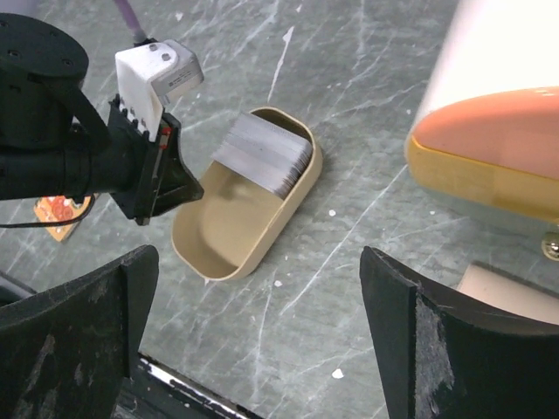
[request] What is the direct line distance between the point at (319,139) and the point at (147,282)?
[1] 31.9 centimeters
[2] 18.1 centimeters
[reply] [1]
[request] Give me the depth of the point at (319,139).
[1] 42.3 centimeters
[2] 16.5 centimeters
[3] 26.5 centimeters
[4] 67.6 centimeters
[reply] [1]
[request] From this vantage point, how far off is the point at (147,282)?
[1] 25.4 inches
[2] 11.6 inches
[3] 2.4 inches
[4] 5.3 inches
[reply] [4]
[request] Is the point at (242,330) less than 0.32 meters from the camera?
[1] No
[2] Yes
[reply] [1]
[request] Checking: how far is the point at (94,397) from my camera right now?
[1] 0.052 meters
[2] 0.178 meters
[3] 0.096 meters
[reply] [3]
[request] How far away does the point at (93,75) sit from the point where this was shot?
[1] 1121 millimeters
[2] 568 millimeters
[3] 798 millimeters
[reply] [2]
